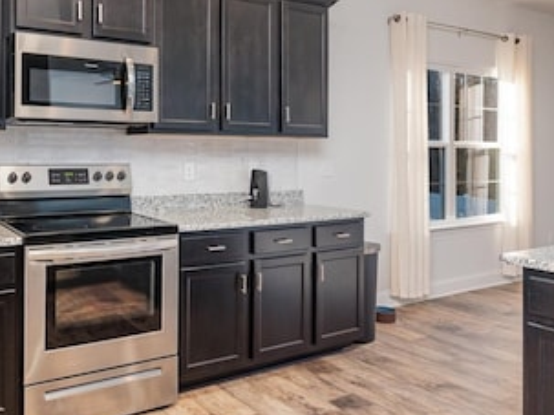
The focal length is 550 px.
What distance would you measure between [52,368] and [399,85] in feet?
11.9

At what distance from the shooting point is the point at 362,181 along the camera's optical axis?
4.80m

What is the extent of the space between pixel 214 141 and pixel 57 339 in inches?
69.9

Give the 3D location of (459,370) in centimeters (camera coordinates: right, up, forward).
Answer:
(109, -98, 373)

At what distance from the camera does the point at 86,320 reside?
2600mm

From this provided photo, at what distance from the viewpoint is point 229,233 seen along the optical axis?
314 centimetres

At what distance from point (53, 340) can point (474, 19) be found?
493 centimetres

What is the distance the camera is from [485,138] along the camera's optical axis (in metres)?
5.87

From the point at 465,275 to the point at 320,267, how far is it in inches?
102

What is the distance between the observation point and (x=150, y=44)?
2.91 m

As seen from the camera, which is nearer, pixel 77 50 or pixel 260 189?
pixel 77 50

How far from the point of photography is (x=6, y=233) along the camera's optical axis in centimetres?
243

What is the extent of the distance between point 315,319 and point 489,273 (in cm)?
296

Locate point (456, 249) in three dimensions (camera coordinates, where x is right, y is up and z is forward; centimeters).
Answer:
(165, -37, 562)

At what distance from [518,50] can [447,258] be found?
2.25 meters

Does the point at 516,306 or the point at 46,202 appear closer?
the point at 46,202

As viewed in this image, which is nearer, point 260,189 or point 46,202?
point 46,202

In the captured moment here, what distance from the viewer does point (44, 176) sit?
2.88 meters

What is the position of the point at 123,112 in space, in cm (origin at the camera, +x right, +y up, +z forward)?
(-83, 51, 283)

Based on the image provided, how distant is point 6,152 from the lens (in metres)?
2.82

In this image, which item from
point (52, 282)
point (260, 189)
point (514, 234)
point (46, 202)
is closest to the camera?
point (52, 282)

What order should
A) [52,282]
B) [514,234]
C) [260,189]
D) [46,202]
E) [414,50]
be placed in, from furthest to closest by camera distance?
[514,234] > [414,50] > [260,189] > [46,202] > [52,282]

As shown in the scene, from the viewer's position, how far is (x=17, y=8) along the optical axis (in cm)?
244
